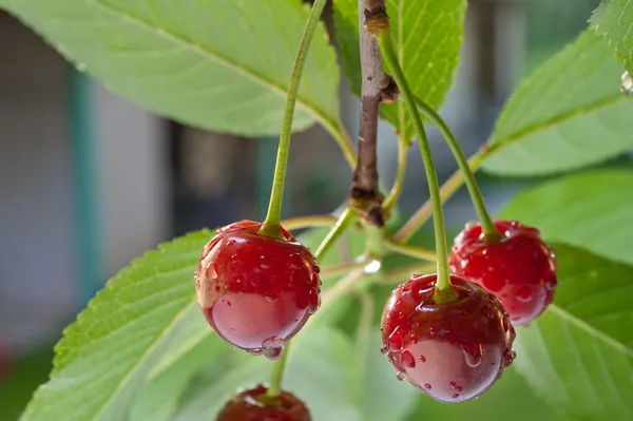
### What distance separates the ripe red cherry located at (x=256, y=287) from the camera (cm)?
roughly 18.3 cm

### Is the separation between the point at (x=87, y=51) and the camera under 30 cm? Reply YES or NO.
YES

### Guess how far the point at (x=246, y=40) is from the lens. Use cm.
roughly 24.5 cm

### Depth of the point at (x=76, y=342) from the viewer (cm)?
roughly 22.3 cm

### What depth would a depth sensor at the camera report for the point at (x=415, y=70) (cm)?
roughly 22.2 cm

